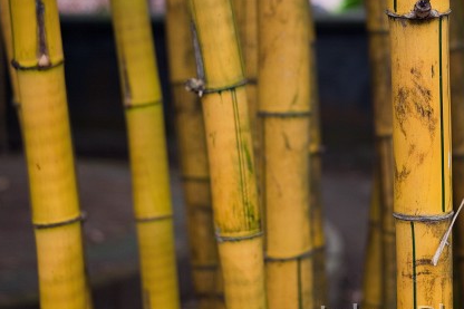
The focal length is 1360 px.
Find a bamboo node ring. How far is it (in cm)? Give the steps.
Location: (423, 216)
Edges: (393, 216), (453, 215)
Span in the image = √((453 − 393)² + (216 − 215)²) = 60 px
Real span ≈ 7.5 cm
Distance = focal length × real span ÷ span in the image = 1360 × 7.5 ÷ 60 = 170.0 cm
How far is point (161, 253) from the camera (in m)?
2.186
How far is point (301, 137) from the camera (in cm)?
196.4
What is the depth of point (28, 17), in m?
1.842
